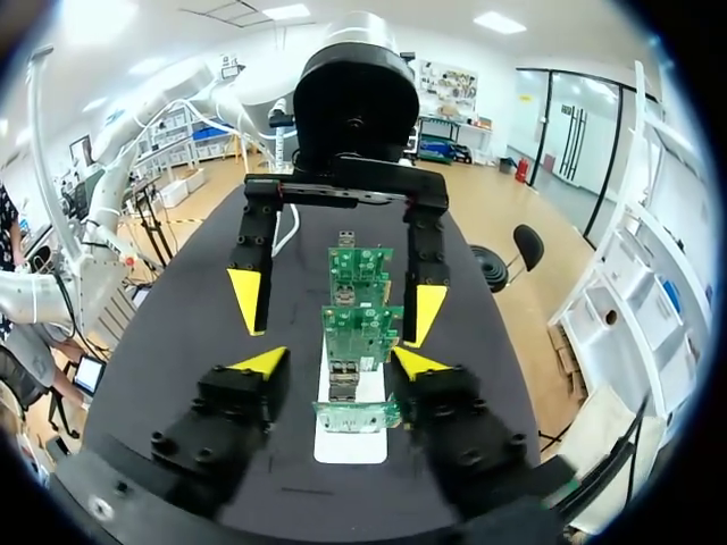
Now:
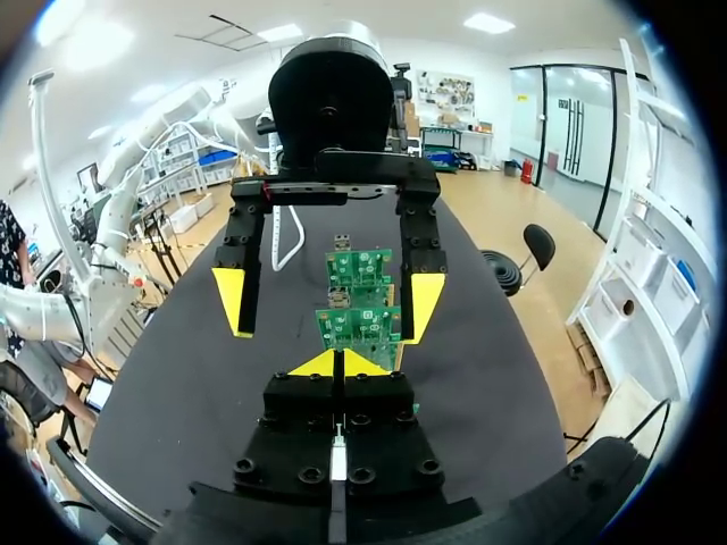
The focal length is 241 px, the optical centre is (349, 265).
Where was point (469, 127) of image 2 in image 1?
[468, 121]
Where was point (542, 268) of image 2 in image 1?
[529, 269]
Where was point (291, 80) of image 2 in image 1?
[318, 87]
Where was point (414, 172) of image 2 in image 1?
[427, 186]
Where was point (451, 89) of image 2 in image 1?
[454, 81]
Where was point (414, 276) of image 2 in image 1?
[419, 287]
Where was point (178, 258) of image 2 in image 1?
[168, 234]
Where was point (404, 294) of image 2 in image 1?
[408, 301]
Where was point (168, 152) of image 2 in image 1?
[162, 126]
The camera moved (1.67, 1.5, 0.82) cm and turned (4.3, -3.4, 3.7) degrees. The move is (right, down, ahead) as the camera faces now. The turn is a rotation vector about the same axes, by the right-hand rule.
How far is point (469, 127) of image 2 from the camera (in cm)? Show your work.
Same point in image 1: (468, 121)
Lens distortion: too large to triangulate
Depth ~ 345.7 cm
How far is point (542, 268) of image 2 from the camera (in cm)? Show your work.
Same point in image 1: (529, 269)
Lens distortion: too large to triangulate
Depth ~ 79.5 cm
